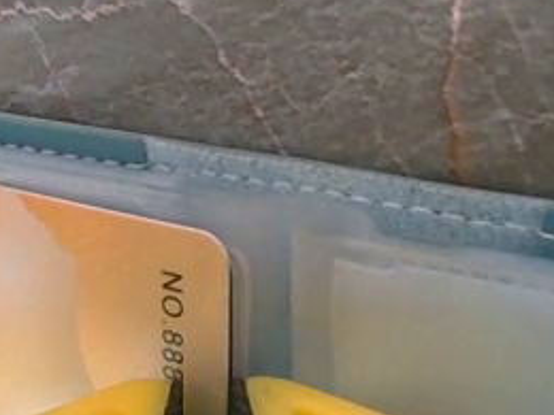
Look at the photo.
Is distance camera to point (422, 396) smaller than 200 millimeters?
Yep

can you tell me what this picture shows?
a close-up of a blue stitched holder with clear pockets and an orange card in it, on a veined stone-like surface, with yellow gripper tips at the bottom edge.

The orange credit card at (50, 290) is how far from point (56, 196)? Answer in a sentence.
Measured point to point, point (56, 196) and the orange credit card at (50, 290) are 12 millimeters apart.

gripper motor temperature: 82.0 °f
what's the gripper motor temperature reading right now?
82.0 °f

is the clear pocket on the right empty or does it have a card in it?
the pocket on the right looks empty.

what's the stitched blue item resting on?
it's lying on a dark, marble-looking surface with pale veins.

